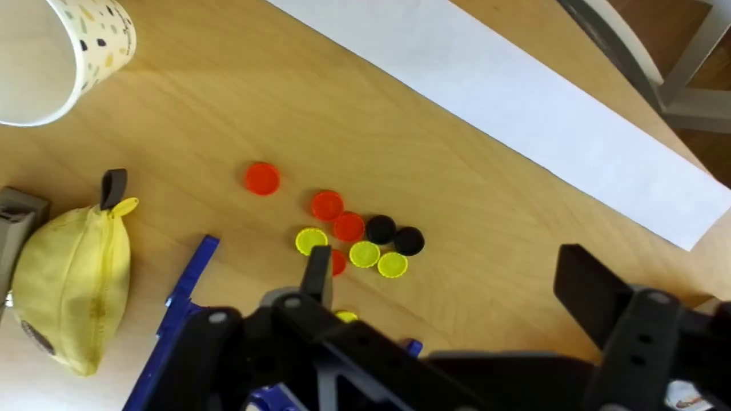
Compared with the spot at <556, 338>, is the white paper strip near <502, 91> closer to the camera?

Yes

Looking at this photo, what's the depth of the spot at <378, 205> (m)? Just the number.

0.416

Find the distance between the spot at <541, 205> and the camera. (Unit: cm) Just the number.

42.5

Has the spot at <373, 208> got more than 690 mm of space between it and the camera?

No

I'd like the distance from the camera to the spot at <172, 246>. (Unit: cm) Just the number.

42.4

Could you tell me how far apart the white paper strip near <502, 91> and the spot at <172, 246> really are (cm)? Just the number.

35.0

